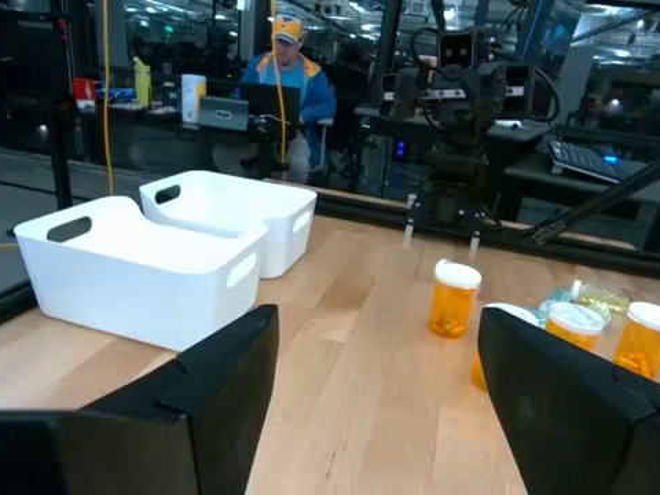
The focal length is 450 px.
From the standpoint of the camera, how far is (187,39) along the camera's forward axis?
2.982 m

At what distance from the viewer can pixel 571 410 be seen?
0.068 m

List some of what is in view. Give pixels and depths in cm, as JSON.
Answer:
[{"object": "person", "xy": [289, 83], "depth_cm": 252.9}]

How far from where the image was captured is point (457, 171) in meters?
0.686

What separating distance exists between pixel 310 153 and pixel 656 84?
2.021m

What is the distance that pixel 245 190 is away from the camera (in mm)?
641

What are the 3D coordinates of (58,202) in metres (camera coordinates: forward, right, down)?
(2.992, -1.804, -0.296)

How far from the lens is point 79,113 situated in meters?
2.301

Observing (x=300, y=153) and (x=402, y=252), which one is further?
(x=300, y=153)

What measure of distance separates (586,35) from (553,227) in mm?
2478

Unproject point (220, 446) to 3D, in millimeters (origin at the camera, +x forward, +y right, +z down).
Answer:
(69, -17, 31)

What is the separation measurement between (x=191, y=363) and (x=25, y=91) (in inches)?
111.28

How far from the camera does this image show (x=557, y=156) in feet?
3.362

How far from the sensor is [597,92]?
2587 millimetres

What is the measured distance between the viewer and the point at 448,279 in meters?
0.431

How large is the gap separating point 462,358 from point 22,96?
2.711m

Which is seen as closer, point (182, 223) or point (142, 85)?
point (182, 223)

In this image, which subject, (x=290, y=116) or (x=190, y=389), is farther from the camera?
(x=290, y=116)
